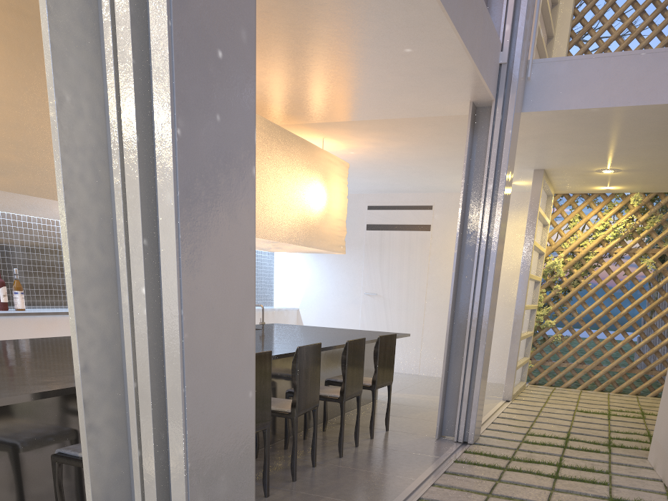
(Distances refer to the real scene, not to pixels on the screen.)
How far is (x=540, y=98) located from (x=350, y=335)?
1180mm

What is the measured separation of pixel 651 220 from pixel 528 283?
1.07 metres

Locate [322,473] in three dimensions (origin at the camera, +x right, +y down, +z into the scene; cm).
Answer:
(-4, 69, 182)

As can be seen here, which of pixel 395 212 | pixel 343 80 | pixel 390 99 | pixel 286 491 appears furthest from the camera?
pixel 395 212

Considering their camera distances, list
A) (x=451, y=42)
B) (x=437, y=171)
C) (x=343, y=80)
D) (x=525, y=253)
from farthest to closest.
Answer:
(x=437, y=171) > (x=525, y=253) > (x=343, y=80) > (x=451, y=42)

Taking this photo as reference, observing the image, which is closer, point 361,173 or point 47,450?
point 47,450

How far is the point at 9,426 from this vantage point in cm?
119

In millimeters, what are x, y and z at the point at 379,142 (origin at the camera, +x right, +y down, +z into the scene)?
(208, -455, 3105)

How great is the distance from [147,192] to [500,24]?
2078 millimetres

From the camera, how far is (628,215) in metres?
4.07

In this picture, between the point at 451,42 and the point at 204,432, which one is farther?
the point at 451,42

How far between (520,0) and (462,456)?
60.4 inches

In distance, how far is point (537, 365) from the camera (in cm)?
418

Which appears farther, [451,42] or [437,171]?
[437,171]

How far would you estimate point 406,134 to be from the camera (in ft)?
9.62

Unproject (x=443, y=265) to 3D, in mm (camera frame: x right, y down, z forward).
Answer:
(762, 109, 4374)

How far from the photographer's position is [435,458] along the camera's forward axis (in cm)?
206

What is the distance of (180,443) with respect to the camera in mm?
632

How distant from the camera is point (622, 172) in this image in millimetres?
3443

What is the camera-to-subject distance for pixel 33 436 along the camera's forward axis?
123 cm

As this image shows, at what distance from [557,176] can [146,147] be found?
3.31m

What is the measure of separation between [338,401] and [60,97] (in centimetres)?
149

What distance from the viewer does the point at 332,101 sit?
253 centimetres
